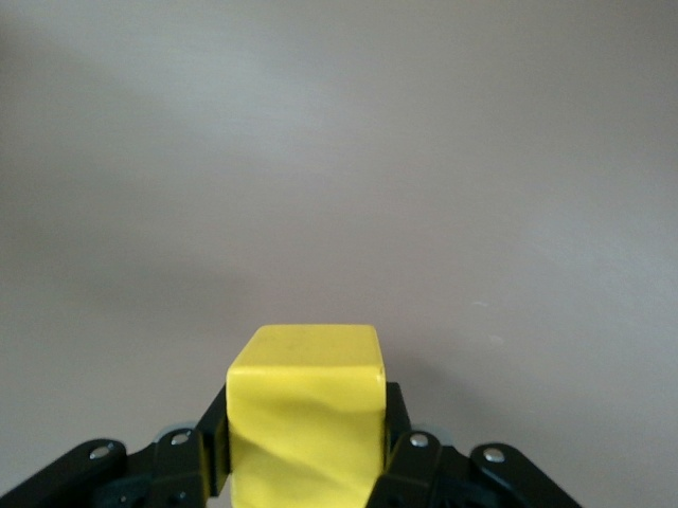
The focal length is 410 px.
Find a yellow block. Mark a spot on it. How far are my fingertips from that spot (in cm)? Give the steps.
Where the fingertips would meet: pixel (314, 404), depth ≈ 16.4 cm
Yellow block: pixel (307, 383), depth ≈ 13.0 cm
Forward = object depth - fingertip depth = 13.0 - 16.4 = -3.4 cm
Right of the fingertips ≈ 0.0 cm
Down from the fingertips ≈ -1.9 cm
Straight-line distance = sqrt(forward^2 + right^2 + down^2) = sqrt((-3.4)^2 + 0.0^2 + (-1.9)^2) = 3.9 cm
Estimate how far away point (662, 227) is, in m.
0.297
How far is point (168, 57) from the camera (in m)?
0.304
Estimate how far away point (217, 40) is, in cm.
30.2
